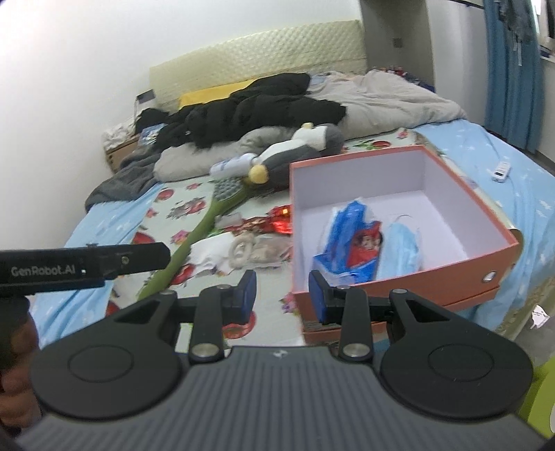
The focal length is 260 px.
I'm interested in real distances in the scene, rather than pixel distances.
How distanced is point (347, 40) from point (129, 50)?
1.885 m

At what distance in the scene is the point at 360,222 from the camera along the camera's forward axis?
40.3cm

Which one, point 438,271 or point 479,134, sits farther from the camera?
point 479,134

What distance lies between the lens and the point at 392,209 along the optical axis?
53.1 centimetres

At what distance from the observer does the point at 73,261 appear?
0.090 m

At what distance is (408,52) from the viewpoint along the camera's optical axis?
1757mm

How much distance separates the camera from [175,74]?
1.765 m

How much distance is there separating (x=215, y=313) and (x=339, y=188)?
1.719 ft

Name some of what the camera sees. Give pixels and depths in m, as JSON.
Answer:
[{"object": "face mask", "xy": [399, 249], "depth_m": 0.397}]

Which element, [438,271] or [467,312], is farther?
[467,312]

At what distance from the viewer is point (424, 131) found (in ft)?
2.723

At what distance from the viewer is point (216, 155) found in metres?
0.882

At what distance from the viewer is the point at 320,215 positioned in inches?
22.45

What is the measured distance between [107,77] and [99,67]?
5.06 inches

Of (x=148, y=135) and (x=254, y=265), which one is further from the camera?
(x=148, y=135)

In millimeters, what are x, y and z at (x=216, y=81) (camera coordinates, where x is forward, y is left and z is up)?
(1841, 529, 1077)

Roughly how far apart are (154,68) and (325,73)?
4.715 ft

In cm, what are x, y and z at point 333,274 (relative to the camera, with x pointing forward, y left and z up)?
(36.0, -7.4, -8.7)
